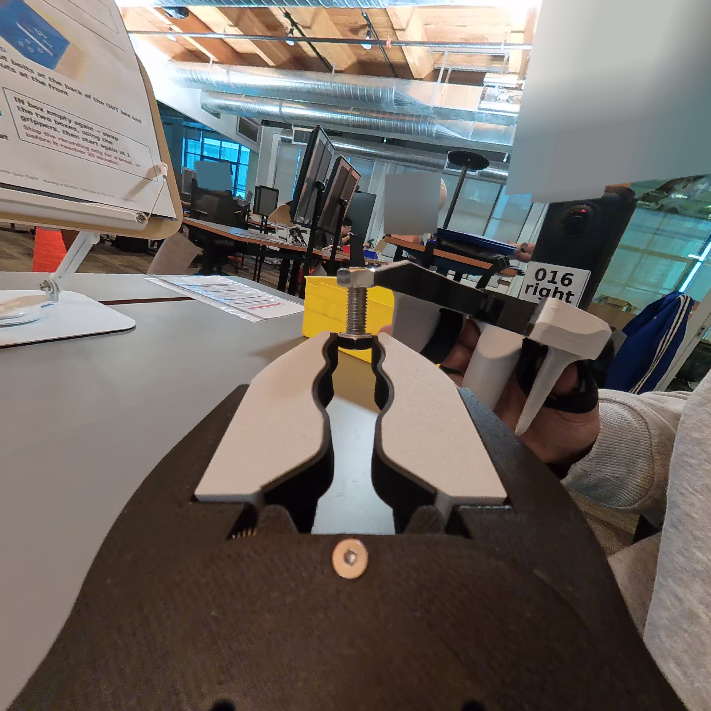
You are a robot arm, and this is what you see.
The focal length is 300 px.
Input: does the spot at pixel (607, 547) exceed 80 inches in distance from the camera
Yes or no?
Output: no
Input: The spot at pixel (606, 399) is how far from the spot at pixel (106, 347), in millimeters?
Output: Best guess: 497 millimeters.
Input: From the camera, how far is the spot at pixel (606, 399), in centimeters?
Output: About 24.5 centimeters from the camera.
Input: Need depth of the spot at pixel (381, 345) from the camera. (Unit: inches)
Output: It's roughly 4.5 inches from the lens.
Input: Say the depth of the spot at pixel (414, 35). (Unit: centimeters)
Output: I'd say 347.9 centimeters.
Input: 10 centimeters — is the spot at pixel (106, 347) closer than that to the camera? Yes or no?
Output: no
